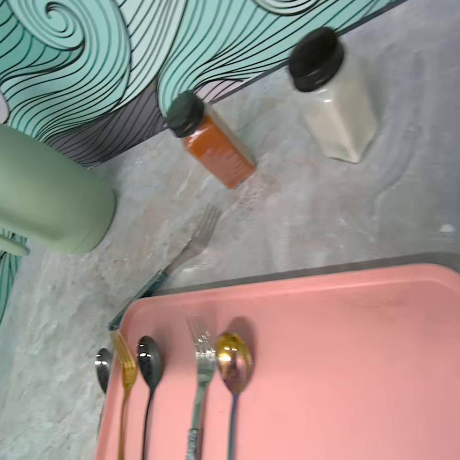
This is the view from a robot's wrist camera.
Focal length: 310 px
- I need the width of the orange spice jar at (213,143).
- 1.8 in.
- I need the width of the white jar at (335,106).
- 2.3 in.
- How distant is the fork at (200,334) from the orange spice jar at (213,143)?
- 7.3 in.
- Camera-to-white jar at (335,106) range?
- 9.9 in.
